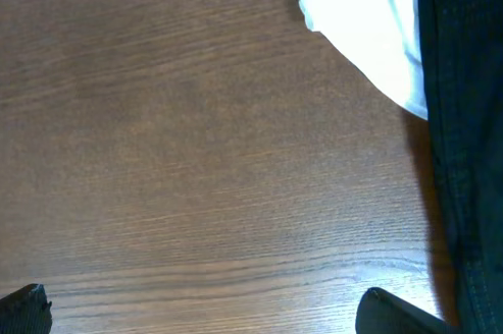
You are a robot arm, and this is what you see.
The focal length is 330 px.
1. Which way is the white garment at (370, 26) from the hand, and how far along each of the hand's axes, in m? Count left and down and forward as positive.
[-0.115, -0.075, 0.181]
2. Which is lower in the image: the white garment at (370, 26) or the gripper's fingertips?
the gripper's fingertips
